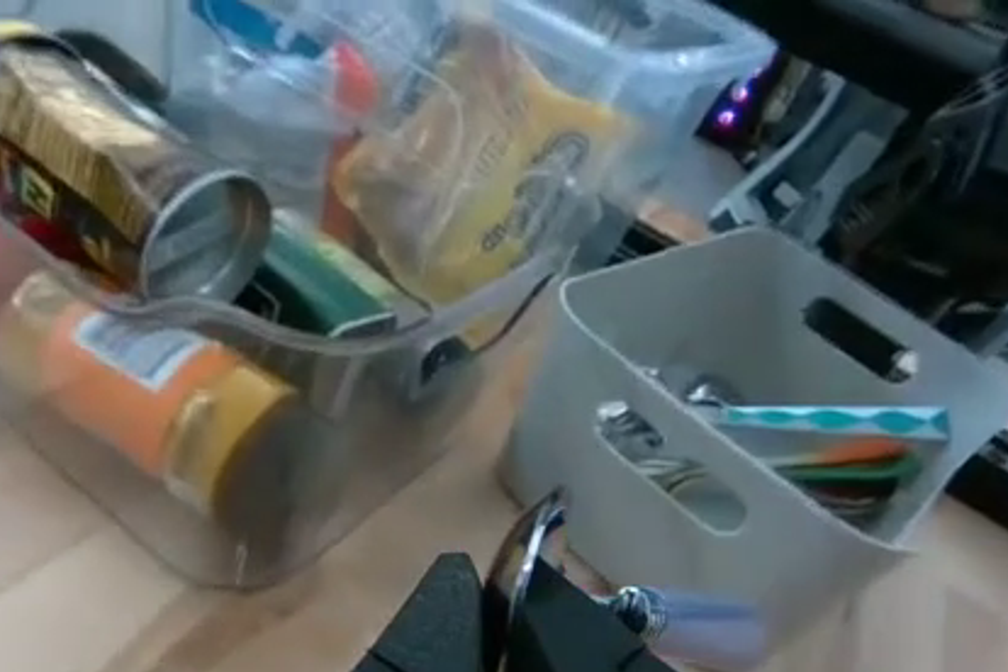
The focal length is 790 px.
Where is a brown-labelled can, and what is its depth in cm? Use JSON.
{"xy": [81, 157], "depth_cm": 22.5}
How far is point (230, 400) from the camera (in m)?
0.229
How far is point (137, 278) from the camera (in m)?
0.225
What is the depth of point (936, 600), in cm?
34.8
